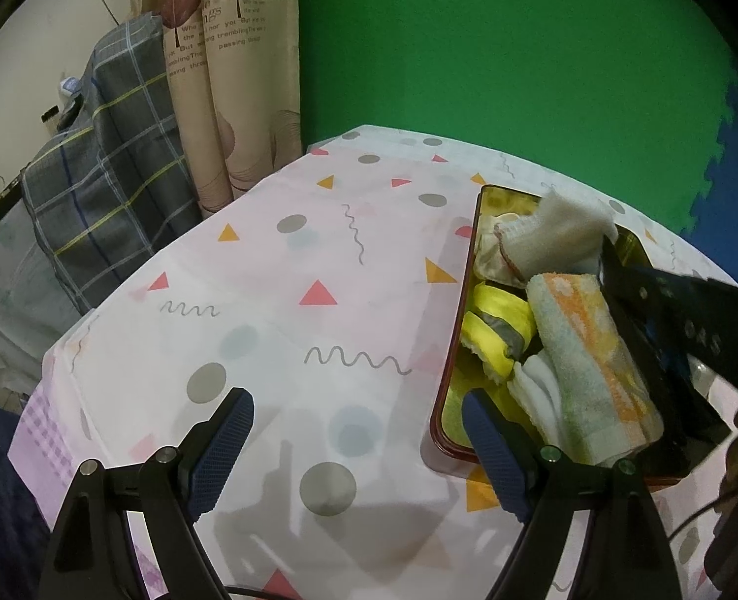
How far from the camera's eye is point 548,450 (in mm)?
70

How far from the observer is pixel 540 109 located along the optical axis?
0.342 metres

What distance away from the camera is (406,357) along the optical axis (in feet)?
0.648

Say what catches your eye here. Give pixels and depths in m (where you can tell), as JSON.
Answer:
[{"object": "towel", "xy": [591, 364], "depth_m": 0.119}, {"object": "plaid cloth", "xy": [99, 192]}]

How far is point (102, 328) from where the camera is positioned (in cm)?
21.5

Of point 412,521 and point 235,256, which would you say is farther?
point 235,256

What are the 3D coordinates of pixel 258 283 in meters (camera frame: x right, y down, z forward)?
(-0.093, -0.014, 0.246)

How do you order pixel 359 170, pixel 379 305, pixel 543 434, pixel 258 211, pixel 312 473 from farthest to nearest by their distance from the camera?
pixel 359 170 → pixel 258 211 → pixel 379 305 → pixel 312 473 → pixel 543 434

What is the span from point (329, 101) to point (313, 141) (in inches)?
4.36

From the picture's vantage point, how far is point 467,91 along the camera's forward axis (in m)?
0.389

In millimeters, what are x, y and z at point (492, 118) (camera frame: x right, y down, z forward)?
(201, -293, 397)

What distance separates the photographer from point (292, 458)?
0.508 feet

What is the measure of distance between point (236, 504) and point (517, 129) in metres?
0.559

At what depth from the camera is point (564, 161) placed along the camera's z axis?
1.216 ft

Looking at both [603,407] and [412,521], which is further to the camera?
[412,521]

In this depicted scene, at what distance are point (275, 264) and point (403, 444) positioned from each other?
0.185 metres

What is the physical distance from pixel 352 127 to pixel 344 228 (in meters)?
0.378

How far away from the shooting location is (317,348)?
203 millimetres
